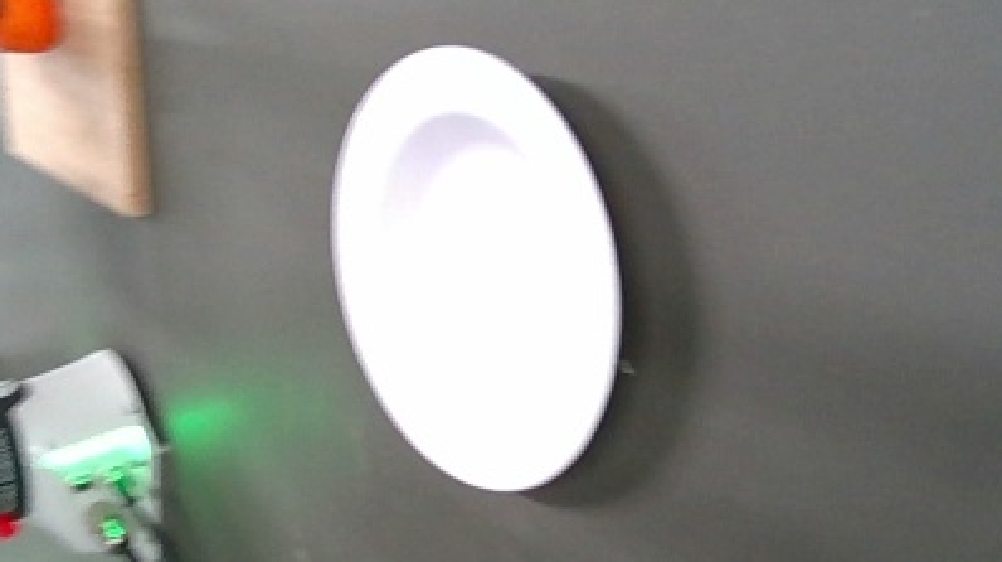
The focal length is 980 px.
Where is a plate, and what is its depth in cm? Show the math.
Location: (479, 275)
Opposite edges: (422, 50), (531, 488)
Span in pixels = sqrt((531 - 422)^2 + (488 - 50)^2) = 451 px
Physical span: about 21.4 cm
Distance = focal length * physical span / span in pixels = 980 * 21.4 / 451 = 46.5 cm
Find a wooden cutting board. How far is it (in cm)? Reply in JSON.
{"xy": [69, 99], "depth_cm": 88.4}
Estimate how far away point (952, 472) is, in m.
0.345
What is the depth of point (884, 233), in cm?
34.7
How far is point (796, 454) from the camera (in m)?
0.393
